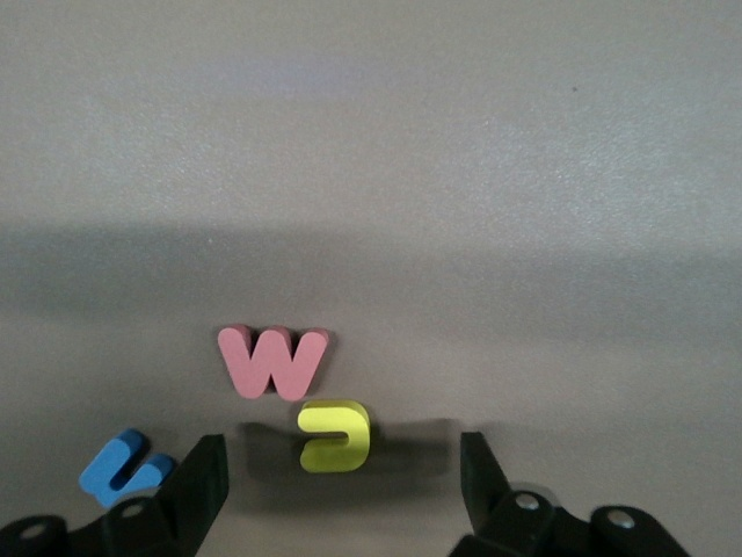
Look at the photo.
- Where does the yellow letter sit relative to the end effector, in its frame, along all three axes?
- 7 millimeters left; 15 millimeters up; 11 millimeters back
